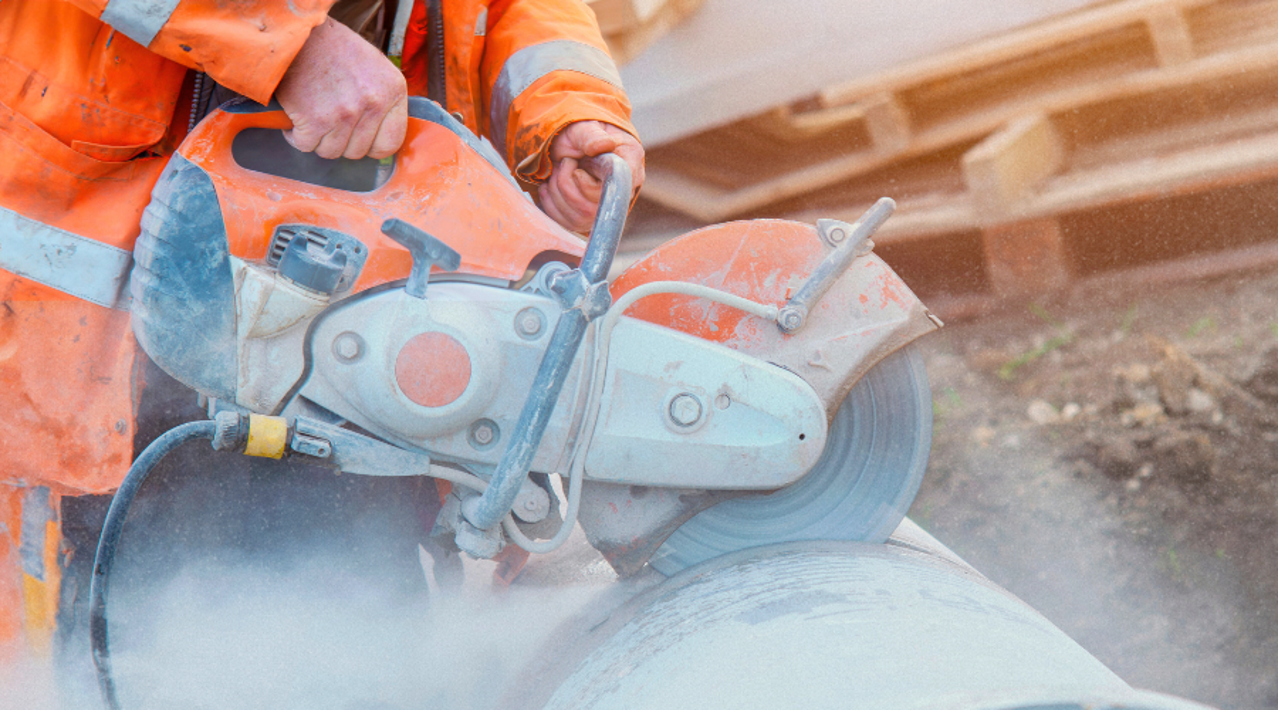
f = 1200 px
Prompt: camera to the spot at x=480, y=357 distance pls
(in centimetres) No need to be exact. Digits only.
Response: 96

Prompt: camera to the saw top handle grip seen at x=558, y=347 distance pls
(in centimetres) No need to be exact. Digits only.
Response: 94

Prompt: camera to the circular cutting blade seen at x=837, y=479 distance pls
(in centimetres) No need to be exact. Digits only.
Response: 107

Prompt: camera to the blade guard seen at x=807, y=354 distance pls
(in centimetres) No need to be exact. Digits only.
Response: 101

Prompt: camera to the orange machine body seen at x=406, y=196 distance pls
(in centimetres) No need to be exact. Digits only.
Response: 102

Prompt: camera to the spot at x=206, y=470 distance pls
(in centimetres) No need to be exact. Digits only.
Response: 108

